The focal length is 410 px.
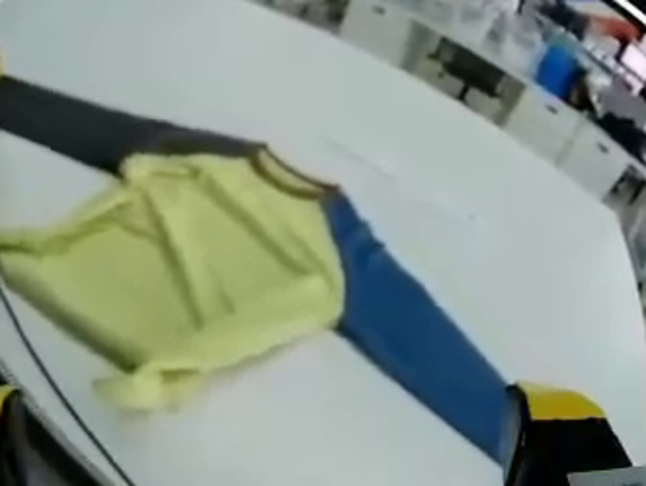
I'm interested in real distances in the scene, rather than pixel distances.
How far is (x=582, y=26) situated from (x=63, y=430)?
20.641 ft

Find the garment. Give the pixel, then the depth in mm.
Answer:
[192,272], 380 mm

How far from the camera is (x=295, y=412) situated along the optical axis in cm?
33.5

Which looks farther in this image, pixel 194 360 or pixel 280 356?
pixel 280 356

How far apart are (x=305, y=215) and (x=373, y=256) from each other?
0.099 meters

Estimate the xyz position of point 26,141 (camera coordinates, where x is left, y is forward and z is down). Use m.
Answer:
(0.381, 0.424, -0.128)

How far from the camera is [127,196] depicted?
0.424 m

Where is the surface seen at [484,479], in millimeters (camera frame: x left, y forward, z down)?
(-169, 345, 236)

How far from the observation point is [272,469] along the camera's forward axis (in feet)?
0.959

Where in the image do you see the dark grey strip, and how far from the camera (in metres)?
(84, 127), 0.483 metres

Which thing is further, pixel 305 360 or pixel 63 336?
pixel 305 360

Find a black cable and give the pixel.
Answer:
(41, 367)

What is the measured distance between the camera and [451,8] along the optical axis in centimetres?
207.6

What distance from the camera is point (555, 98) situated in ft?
6.605

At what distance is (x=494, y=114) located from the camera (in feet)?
10.013

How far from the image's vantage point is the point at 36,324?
289 mm

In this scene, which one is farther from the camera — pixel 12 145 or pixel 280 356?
pixel 12 145

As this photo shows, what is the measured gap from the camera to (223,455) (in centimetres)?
28.6

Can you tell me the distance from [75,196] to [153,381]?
253 mm

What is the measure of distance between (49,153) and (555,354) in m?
0.730
